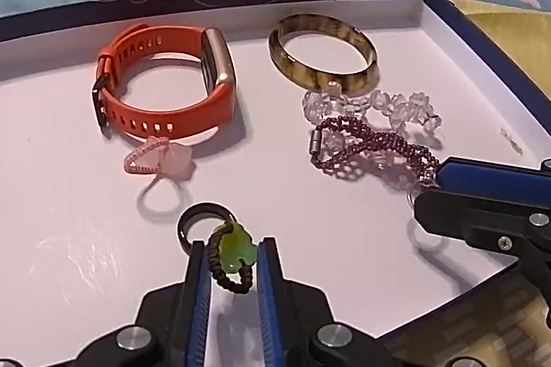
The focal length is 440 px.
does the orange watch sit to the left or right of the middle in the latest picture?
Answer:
left
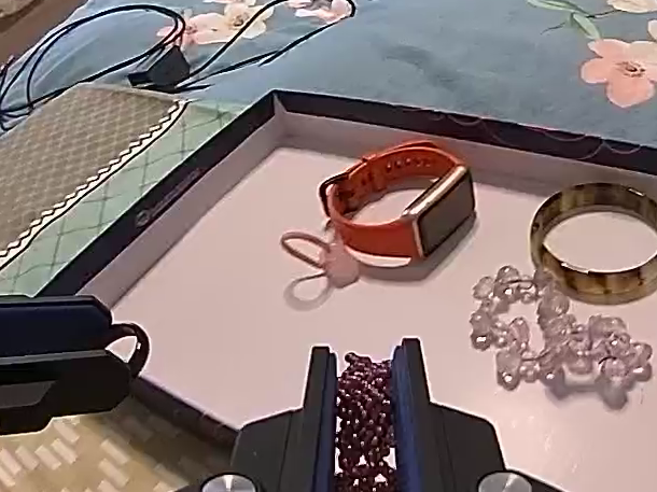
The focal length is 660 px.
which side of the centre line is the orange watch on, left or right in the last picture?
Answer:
right
